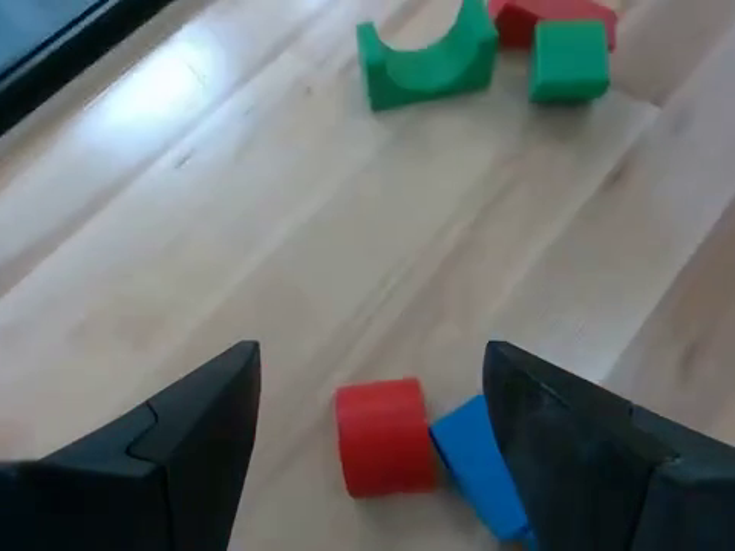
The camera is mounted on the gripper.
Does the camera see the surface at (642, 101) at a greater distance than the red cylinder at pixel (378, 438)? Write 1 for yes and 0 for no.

1

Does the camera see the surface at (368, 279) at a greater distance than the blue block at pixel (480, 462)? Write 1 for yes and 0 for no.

1

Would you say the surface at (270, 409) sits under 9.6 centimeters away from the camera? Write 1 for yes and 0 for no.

0

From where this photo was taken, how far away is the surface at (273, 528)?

About 17 centimeters from the camera.

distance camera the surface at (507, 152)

23 centimeters.

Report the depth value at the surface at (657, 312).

19 centimeters, roughly.

